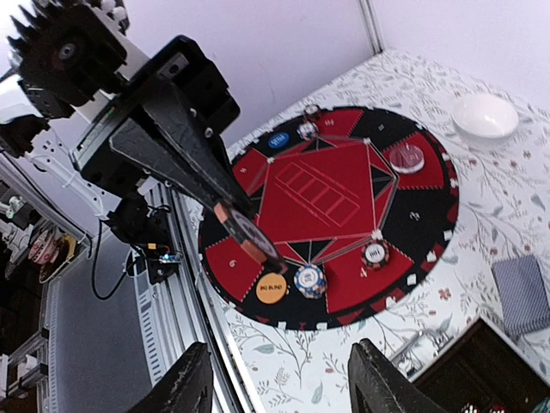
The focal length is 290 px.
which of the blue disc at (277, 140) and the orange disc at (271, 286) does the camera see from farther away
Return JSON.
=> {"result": "blue disc"}
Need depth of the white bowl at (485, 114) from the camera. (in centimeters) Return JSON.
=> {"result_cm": 40}
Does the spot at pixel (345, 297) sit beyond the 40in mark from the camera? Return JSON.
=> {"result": false}
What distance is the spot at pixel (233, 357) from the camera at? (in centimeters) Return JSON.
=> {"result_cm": 38}
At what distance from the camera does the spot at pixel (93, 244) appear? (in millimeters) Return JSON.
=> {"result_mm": 723}
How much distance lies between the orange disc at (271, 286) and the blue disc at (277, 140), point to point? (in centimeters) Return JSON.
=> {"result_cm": 34}
